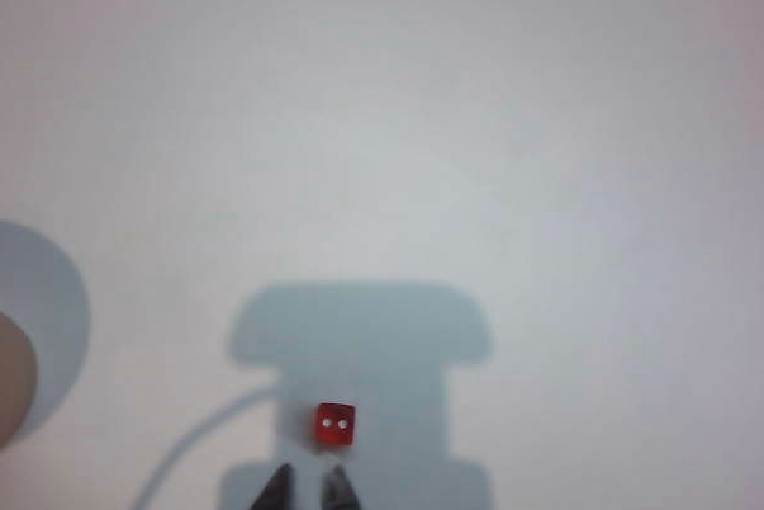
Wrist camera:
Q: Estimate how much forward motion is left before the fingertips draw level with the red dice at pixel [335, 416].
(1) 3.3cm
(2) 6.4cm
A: (2)
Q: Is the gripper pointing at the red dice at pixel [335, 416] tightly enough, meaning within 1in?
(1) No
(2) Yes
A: (1)
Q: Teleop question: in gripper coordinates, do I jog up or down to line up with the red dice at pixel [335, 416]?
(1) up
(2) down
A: (2)
